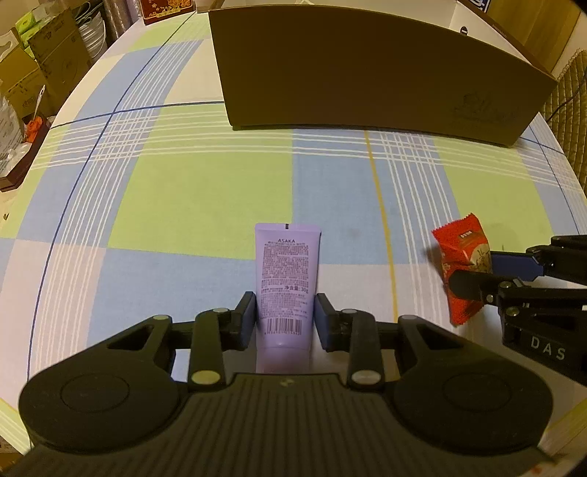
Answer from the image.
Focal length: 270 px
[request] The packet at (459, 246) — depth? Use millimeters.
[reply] 150
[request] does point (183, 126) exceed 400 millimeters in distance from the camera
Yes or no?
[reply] No
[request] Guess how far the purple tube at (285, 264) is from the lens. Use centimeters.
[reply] 16.0
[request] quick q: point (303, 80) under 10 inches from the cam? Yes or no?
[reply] Yes
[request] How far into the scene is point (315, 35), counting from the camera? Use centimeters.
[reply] 15.3
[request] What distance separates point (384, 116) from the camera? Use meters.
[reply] 0.224
